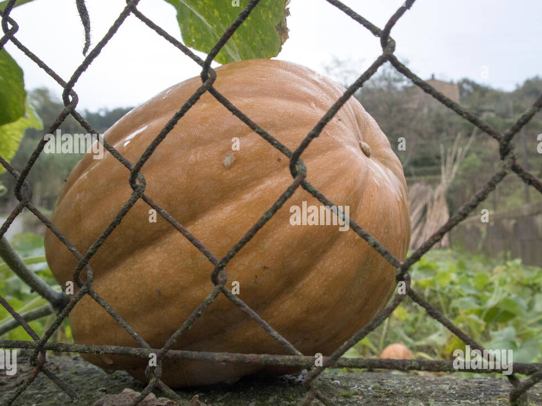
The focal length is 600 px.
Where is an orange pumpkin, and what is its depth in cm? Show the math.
Location: (223, 212)
Edge pixels: (62, 284), (396, 160)
Span in pixels = sqrt((396 - 62)^2 + (284 - 160)^2) = 356 px
Real span: about 26.8 cm
Depth = focal length * real span / span in pixels = 600 * 26.8 / 356 = 45.2 cm
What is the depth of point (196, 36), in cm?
59.9
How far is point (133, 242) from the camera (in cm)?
45.9
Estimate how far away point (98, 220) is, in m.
0.466
